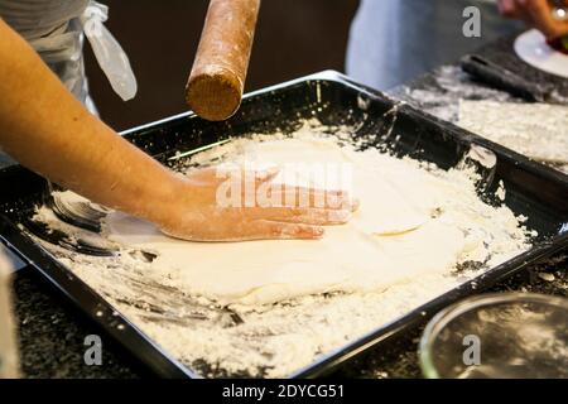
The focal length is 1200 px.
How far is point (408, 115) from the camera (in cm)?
128.2
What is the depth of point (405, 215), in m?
1.163
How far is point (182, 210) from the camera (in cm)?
110.8
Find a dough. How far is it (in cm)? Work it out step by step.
Location: (328, 260)
Opposite edges: (109, 237), (472, 192)
Size in the image = √((472 - 109)² + (237 - 192)²) = 366 px
Physical size ≈ 34.0 cm
Distance from the camera = focal length · physical size / size in the image = 1200 · 34.0 / 366 = 111.5 cm
